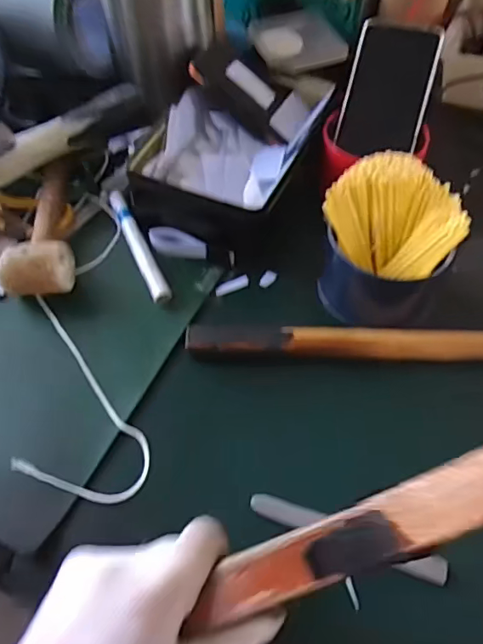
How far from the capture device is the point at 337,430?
0.445 metres

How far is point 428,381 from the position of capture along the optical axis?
460 millimetres

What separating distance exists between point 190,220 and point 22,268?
0.151 m

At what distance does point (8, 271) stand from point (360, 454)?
0.342 metres

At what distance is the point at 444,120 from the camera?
619 millimetres

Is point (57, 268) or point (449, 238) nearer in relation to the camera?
point (449, 238)

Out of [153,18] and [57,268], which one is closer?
[57,268]

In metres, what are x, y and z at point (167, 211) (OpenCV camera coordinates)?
(-0.069, -0.103, 0.475)

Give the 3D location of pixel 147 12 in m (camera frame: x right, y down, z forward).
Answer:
(-0.098, -0.323, 0.532)

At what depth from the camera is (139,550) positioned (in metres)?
0.266

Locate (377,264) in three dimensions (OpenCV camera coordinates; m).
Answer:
(0.112, -0.048, 0.423)

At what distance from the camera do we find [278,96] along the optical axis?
55.2 centimetres

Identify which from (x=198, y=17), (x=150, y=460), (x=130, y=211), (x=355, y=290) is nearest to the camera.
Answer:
(x=150, y=460)

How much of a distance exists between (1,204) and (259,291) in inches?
11.32

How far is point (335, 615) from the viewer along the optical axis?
331 millimetres

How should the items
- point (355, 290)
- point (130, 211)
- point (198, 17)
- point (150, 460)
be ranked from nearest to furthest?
1. point (150, 460)
2. point (355, 290)
3. point (130, 211)
4. point (198, 17)

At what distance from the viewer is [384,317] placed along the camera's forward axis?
1.354ft

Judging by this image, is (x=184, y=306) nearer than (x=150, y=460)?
No

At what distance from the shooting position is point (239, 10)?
0.734m

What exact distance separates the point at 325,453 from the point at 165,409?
145mm

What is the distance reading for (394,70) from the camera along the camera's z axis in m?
0.624

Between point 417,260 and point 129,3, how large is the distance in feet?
1.302

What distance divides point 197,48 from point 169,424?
17.02 inches
